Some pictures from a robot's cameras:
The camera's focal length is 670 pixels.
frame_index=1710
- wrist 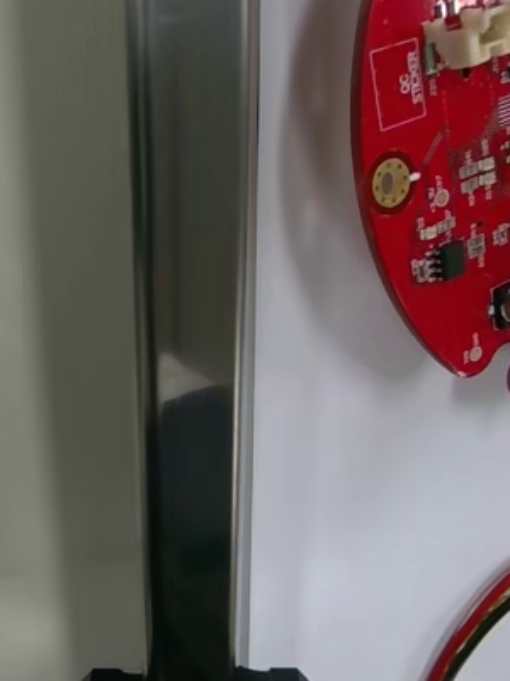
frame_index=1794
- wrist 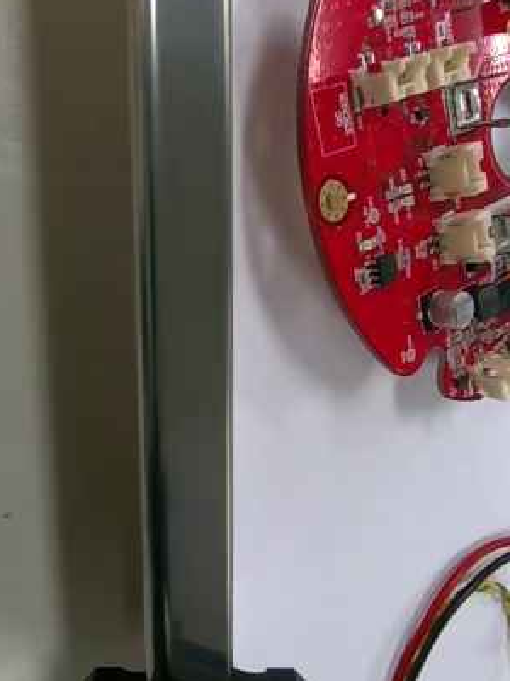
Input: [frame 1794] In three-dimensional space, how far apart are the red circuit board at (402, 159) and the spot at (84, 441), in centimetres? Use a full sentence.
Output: A straight line from the red circuit board at (402, 159) to the spot at (84, 441) would be 7.1 centimetres long.
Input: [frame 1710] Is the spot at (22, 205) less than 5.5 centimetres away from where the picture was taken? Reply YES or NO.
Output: NO
